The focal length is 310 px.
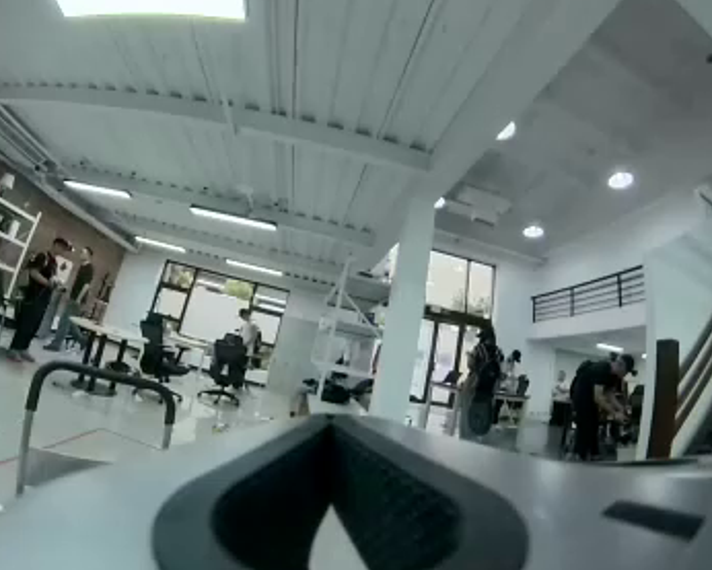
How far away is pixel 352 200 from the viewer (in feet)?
11.545

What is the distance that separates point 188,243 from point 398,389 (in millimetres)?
3919

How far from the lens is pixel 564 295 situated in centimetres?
569.3

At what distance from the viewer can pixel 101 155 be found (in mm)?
3150

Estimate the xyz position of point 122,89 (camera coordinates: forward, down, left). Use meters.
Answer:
(2.058, -1.748, 2.089)

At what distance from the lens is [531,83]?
4.463 ft

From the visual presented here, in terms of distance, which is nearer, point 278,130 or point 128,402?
point 278,130

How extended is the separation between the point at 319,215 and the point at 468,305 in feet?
11.510

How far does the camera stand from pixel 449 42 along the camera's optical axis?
4.794 feet

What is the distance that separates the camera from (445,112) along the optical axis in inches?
78.91

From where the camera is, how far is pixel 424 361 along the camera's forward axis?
225.46 inches

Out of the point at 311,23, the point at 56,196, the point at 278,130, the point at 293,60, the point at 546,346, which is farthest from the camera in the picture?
the point at 546,346

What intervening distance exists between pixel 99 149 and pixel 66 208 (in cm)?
154.3

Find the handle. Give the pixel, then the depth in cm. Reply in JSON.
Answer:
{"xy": [97, 373], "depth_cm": 85.4}

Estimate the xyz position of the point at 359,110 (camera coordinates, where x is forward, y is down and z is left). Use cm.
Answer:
(214.3, -131.9, -3.5)

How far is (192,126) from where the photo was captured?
98.82 inches

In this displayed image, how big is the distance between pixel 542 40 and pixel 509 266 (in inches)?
219.46

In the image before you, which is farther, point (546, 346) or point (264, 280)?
point (546, 346)
